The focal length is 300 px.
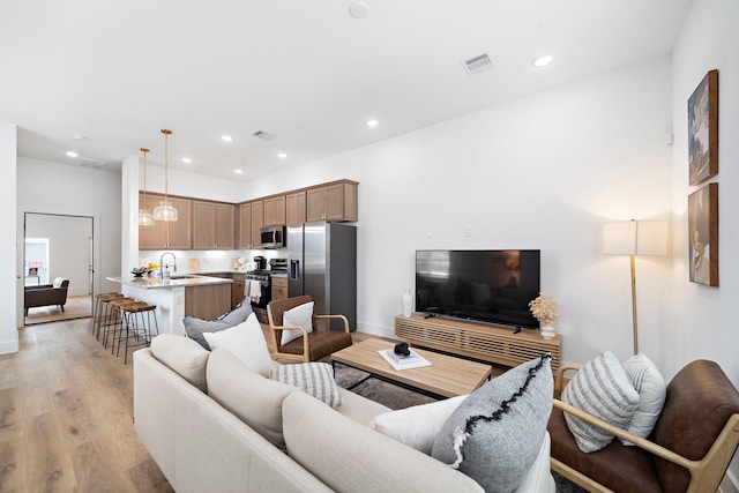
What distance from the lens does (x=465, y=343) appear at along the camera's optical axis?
11.4 feet

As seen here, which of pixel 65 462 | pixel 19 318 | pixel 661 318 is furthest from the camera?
pixel 19 318

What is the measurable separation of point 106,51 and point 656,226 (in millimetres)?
4911

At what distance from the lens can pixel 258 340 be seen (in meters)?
2.11

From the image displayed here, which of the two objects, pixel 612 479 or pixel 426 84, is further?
pixel 426 84

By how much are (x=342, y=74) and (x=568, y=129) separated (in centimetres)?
244

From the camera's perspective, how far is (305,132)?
4.41 m

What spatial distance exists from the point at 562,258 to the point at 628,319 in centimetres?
78

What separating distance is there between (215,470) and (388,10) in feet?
9.48

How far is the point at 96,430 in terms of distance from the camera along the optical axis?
2266mm

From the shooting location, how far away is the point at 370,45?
258cm

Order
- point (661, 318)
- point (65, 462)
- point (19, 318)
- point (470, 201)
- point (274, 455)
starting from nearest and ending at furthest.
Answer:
1. point (274, 455)
2. point (65, 462)
3. point (661, 318)
4. point (470, 201)
5. point (19, 318)

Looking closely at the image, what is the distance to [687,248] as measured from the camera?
232 cm

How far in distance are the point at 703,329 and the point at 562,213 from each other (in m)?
1.56

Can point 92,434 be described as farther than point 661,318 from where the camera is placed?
No

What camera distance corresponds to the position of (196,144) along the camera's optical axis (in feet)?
16.1

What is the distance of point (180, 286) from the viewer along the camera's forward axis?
4.00 metres

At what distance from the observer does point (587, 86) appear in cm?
311

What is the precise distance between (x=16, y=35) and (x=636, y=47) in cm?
516

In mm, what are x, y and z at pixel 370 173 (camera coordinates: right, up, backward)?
(9, 1182, -4926)

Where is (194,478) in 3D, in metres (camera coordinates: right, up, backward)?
(-0.74, -0.99, -1.29)

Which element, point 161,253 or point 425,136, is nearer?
point 425,136

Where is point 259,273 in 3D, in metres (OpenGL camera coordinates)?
(-2.18, -0.53, -6.00)
